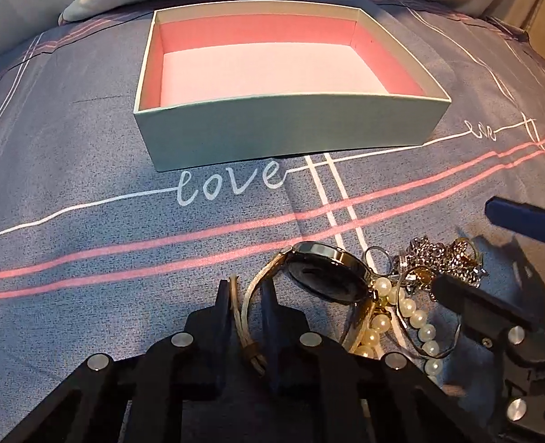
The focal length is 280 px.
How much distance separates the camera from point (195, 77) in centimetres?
19.7

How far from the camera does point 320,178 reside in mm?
165

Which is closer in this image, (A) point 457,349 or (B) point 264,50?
(A) point 457,349

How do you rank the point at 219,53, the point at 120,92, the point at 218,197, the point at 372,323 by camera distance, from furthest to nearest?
the point at 219,53, the point at 120,92, the point at 218,197, the point at 372,323

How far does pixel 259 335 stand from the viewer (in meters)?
0.12

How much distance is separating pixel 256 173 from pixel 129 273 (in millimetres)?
90

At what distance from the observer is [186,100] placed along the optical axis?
0.18 meters

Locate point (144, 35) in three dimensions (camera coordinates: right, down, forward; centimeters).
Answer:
(-13.3, -20.2, 22.6)

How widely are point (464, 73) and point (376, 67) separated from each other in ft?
0.44

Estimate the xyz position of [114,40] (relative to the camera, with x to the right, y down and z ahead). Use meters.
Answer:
(-0.173, -0.205, 0.225)

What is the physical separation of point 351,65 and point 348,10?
0.200ft

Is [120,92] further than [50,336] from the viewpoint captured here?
Yes

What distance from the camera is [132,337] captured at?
0.11 m

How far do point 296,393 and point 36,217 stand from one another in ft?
0.58

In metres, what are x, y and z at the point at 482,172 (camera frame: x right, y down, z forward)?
(0.171, -0.038, 0.175)

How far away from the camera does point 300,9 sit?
0.20 metres

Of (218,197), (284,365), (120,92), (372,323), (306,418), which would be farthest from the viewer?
(120,92)

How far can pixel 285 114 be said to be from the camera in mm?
136

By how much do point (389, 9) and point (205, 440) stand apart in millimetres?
519

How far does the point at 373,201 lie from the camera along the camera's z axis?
0.16 m

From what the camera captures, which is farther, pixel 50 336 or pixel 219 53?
pixel 219 53

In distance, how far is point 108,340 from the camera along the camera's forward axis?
10.5 centimetres

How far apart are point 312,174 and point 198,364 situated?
12.7 centimetres
